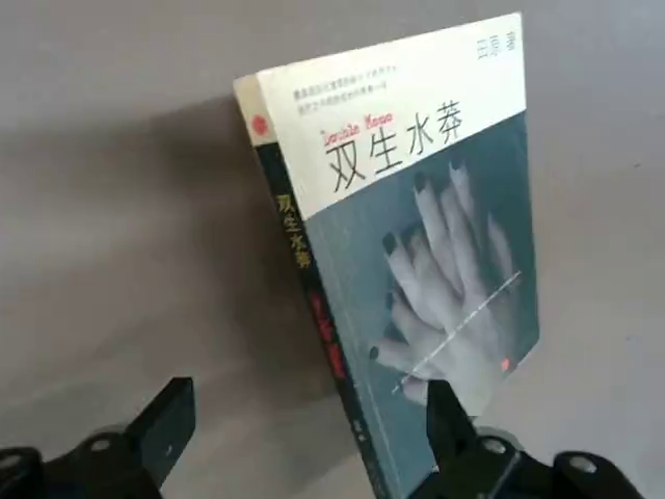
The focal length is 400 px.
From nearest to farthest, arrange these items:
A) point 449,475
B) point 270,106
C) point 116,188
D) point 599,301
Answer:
point 449,475, point 270,106, point 116,188, point 599,301

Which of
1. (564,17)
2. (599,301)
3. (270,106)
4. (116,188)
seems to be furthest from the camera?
(599,301)

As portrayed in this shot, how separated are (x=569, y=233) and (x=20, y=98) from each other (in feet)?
1.094

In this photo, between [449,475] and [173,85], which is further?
[173,85]

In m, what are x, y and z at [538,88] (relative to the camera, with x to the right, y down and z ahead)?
(0.129, -0.105, 0.252)

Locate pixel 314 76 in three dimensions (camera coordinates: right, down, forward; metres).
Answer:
(-0.007, -0.061, 0.138)

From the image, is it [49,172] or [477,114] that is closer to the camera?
[49,172]

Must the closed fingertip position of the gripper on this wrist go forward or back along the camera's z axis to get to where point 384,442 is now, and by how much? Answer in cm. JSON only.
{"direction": "forward", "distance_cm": 3.2}

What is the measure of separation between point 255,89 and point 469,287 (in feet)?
0.500

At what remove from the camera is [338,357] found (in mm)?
165

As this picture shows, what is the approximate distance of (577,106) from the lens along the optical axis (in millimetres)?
274

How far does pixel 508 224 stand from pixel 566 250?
4.15 inches

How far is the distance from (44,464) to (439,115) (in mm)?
186

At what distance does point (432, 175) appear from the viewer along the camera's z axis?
0.612ft

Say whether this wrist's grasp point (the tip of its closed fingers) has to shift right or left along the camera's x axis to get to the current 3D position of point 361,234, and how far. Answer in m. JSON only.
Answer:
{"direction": "right", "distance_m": 0.019}

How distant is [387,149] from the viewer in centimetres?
16.5

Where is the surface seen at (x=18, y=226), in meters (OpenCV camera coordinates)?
(-0.110, -0.010, 0.139)

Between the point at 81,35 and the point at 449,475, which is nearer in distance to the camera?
the point at 449,475

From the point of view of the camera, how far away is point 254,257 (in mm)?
185

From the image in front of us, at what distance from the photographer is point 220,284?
18.0 cm

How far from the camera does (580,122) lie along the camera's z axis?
28.0 centimetres

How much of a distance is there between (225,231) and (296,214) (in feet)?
0.158

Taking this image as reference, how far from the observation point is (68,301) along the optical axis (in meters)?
0.152

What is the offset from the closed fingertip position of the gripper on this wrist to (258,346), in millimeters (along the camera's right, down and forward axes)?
(-29, -6, 40)

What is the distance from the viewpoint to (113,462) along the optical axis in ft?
0.295

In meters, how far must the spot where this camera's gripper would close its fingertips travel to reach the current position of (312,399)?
0.071

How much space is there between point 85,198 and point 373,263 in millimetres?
113
